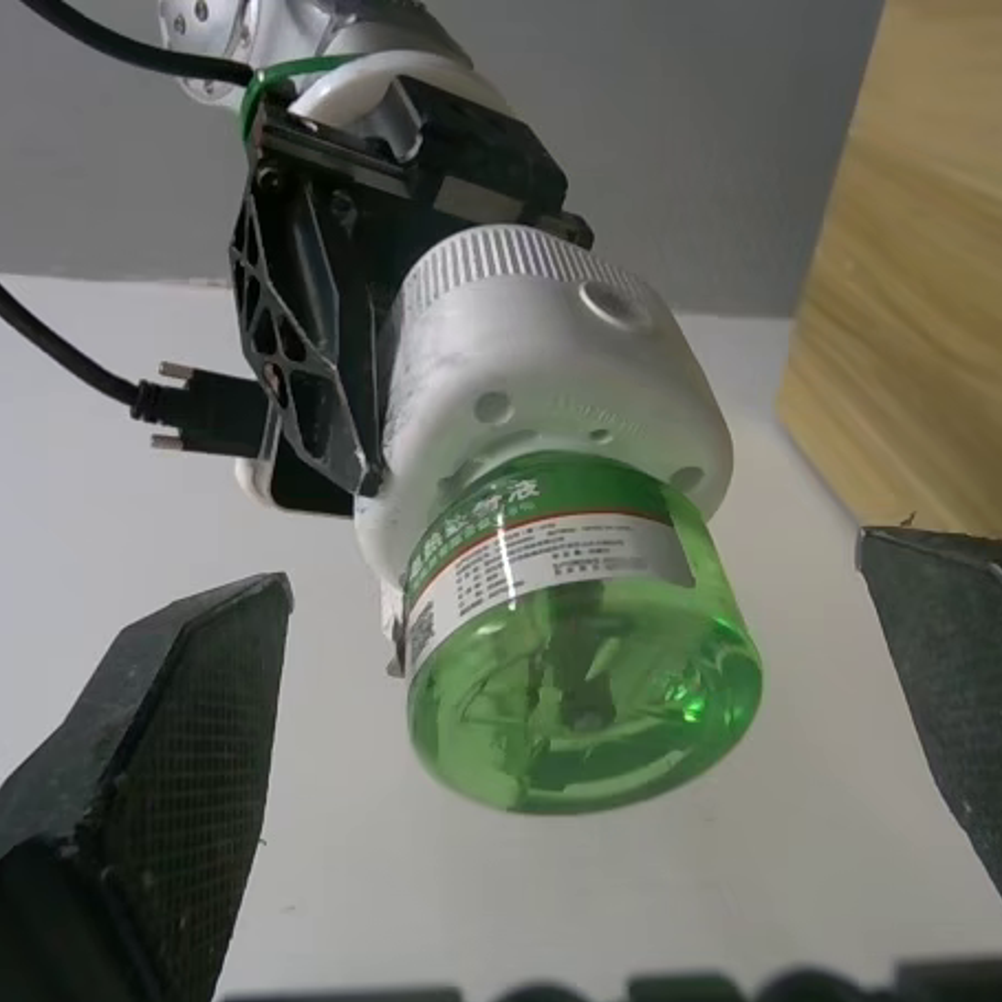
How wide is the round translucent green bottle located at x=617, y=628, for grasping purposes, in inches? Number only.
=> 1.8
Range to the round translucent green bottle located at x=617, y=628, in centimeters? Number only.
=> 11.2
